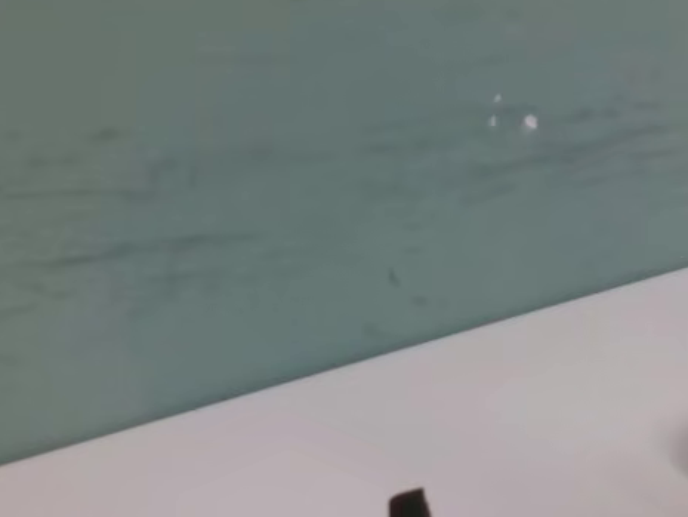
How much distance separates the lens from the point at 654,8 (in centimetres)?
56.1

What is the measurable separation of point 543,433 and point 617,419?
37mm

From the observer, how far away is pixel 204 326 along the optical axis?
0.511 metres

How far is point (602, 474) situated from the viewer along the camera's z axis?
0.383 m

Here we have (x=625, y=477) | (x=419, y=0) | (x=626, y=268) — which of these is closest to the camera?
(x=625, y=477)

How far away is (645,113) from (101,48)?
33.8 cm

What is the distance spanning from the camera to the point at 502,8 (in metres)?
0.527

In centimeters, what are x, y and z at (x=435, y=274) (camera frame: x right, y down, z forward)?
(5.7, 1.0, 55.4)

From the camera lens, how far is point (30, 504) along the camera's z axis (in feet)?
1.455

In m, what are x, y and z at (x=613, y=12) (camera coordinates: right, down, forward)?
(0.166, -0.151, 0.552)

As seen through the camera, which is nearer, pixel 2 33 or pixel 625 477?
pixel 625 477

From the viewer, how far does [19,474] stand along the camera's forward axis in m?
0.475

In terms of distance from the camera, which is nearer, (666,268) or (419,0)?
(419,0)

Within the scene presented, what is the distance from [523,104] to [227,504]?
0.297 meters

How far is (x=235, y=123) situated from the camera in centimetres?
49.1

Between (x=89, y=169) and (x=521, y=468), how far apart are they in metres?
0.264

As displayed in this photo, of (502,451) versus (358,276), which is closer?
(502,451)

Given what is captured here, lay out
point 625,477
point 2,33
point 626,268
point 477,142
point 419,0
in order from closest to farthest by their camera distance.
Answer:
point 625,477, point 2,33, point 419,0, point 477,142, point 626,268

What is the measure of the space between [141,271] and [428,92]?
19.3 centimetres

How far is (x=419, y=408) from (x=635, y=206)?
0.228 m

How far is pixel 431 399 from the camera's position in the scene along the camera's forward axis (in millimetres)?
481

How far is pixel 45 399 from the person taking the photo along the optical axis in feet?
1.610

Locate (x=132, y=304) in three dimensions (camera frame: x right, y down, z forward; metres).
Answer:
(-0.115, 0.025, 0.494)
